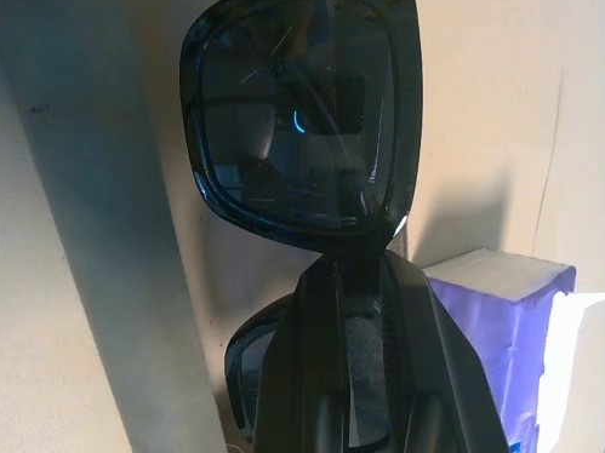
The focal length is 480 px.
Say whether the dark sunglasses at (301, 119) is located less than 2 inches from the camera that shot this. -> Nope
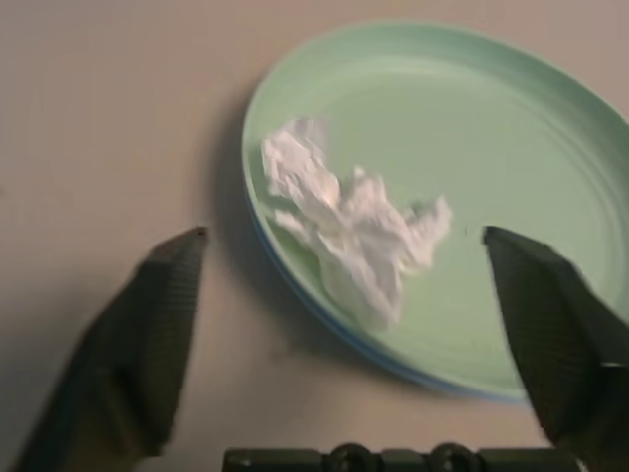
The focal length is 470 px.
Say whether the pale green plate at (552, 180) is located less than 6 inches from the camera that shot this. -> Nope
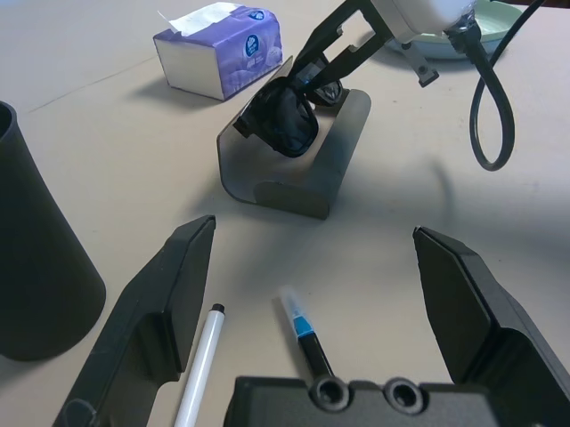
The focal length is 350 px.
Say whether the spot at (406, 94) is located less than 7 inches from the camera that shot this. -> Nope
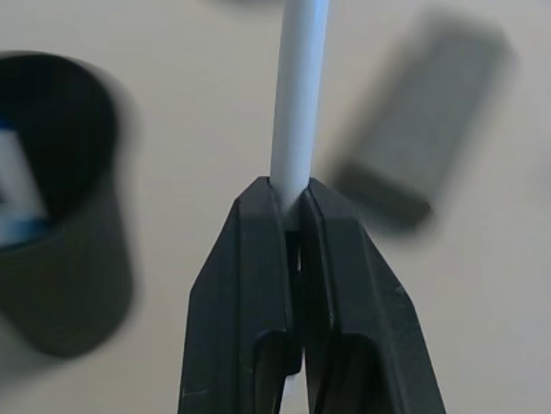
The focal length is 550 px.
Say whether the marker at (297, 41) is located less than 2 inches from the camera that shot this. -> Nope
